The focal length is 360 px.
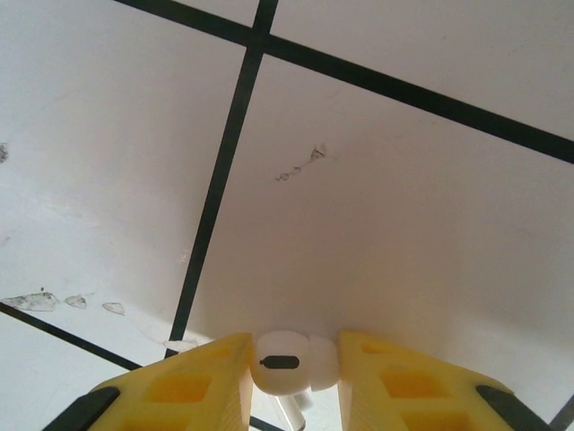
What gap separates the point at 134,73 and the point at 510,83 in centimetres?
8.0

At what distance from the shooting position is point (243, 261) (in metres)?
0.091

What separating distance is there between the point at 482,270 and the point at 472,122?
0.108 ft

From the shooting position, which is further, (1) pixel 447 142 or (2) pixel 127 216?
(2) pixel 127 216

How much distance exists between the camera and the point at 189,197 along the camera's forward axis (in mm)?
89

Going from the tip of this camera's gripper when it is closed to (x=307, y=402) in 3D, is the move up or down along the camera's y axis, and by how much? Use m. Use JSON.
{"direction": "down", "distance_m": 0.018}

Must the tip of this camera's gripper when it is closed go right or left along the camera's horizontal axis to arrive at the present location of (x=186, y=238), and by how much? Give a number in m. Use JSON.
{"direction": "left", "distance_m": 0.028}

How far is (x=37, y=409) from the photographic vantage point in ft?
0.412

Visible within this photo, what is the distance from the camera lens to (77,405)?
2.33 inches

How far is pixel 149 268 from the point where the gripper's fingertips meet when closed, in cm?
4.5

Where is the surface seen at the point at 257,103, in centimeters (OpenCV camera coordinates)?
(-0.6, -2.6, 7.8)

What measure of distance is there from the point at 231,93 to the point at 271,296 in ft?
0.166

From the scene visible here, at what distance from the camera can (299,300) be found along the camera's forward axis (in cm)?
9.1

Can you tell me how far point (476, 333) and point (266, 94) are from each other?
7.4 centimetres

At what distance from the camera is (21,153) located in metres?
0.095

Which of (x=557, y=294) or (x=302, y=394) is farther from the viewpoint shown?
(x=302, y=394)

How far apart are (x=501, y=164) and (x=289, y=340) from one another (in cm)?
6.3

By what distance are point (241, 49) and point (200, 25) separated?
0.010m

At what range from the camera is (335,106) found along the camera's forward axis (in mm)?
75

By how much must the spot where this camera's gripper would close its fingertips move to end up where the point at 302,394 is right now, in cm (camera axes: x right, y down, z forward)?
(0.2, 1.5, 0.7)

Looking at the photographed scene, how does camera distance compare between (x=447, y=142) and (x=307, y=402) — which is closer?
(x=447, y=142)

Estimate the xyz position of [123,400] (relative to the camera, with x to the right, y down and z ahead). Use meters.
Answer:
(-0.028, 0.031, 0.060)

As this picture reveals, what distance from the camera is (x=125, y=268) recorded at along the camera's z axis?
0.099 meters

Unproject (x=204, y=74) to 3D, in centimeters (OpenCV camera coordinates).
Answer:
(-1.8, -3.2, 7.9)

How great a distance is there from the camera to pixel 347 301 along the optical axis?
0.088 metres
